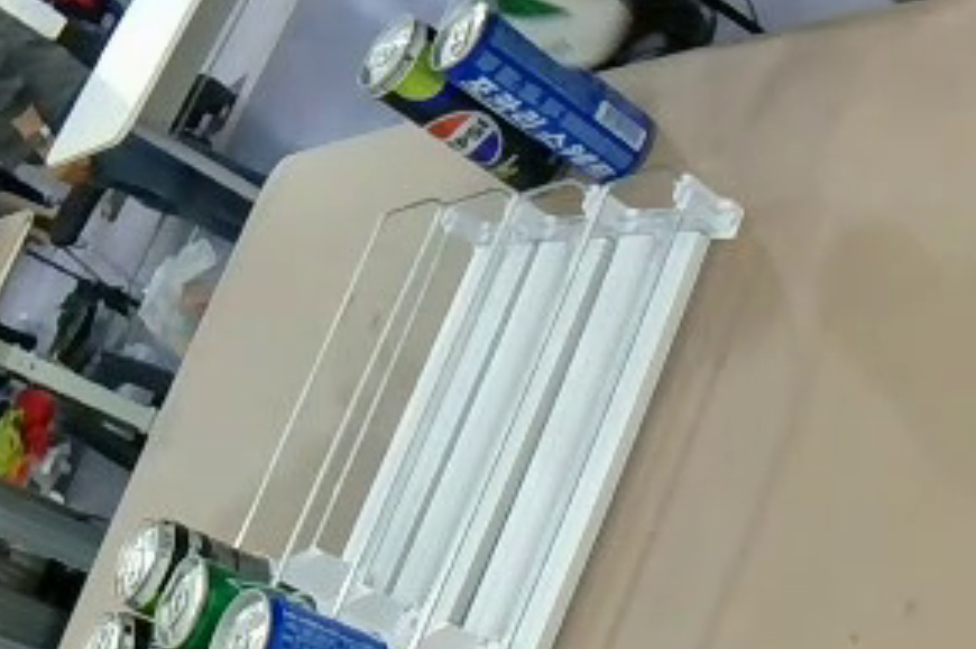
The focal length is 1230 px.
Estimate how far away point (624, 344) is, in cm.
62.5
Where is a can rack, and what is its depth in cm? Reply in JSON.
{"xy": [452, 506], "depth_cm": 69.6}
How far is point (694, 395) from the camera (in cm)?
57.5
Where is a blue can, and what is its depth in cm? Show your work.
Position in the image: (540, 95)
Edge pixels: (442, 25), (640, 164)
Size in pixels = √((640 - 442)² + (164 - 25)²) = 242 px
Physical size ≈ 14.0 cm
Depth = focal length × physical size / size in pixels = 1230 × 14.0 / 242 = 71.2 cm
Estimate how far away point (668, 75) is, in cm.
70.0
